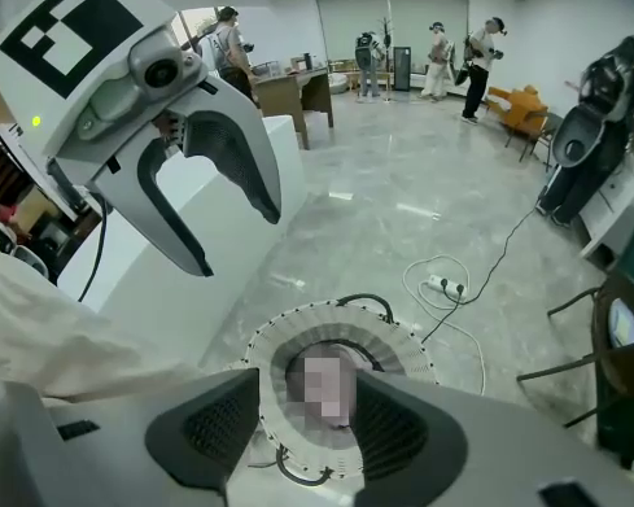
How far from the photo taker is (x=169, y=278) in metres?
0.56

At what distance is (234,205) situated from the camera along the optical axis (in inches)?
30.87

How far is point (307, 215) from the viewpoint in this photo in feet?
4.41

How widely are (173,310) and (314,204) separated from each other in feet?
3.66

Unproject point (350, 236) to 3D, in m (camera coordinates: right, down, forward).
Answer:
(0.200, -0.101, 1.158)

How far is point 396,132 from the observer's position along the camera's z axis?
1.98 metres

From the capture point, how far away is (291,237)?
4.059ft

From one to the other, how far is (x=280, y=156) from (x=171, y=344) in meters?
1.03

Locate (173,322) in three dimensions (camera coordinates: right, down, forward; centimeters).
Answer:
(-53.3, 24.6, 58.8)

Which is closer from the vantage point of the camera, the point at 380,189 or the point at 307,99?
the point at 380,189

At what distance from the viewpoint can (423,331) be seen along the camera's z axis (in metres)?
0.75

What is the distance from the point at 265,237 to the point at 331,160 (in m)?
1.17

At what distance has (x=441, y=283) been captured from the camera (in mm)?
845

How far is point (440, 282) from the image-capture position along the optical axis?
856 millimetres

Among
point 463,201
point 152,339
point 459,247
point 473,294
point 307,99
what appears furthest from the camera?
point 307,99

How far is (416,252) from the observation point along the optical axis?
1.00m

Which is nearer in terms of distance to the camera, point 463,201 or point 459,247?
point 459,247

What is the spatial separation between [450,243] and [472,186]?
2.219 ft

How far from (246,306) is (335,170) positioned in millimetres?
1328

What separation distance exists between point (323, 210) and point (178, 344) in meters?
1.14

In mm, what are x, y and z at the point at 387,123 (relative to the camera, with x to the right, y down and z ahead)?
(878, -1620, 2184)

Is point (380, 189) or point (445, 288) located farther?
point (380, 189)

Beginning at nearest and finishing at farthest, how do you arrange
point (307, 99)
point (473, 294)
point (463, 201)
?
point (473, 294) → point (463, 201) → point (307, 99)
